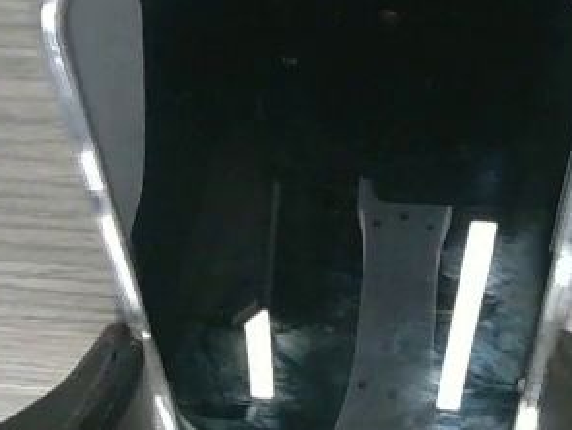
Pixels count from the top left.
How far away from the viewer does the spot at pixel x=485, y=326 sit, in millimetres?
126 millimeters

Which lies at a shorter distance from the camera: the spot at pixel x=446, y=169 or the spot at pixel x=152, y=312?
the spot at pixel x=446, y=169

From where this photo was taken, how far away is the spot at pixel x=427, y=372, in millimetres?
135 millimeters

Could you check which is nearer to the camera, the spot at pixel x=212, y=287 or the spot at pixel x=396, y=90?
the spot at pixel x=396, y=90

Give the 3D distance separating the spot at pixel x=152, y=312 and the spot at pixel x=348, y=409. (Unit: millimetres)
41 millimeters

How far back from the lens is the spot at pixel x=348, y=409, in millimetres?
144 millimeters

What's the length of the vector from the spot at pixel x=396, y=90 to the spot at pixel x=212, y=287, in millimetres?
48 millimeters

